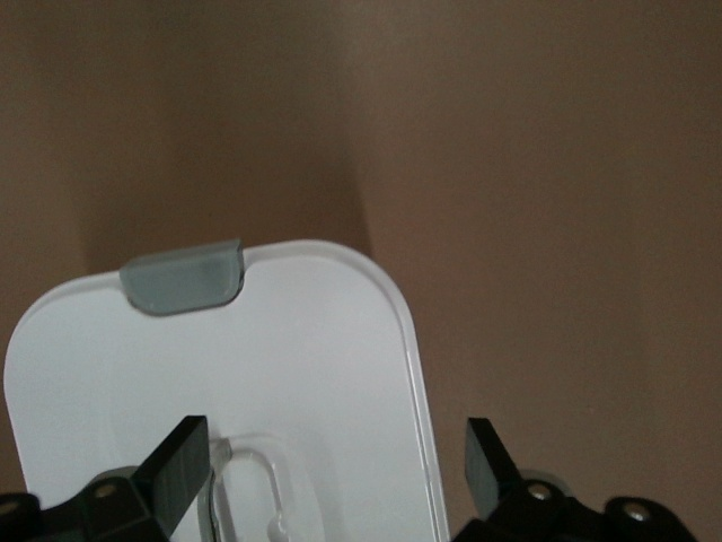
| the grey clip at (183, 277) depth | 226 millimetres |
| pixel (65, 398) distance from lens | 245 millimetres |
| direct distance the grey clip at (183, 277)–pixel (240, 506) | 137 millimetres |
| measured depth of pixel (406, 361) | 237 millimetres |
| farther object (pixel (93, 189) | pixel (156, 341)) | pixel (93, 189) |
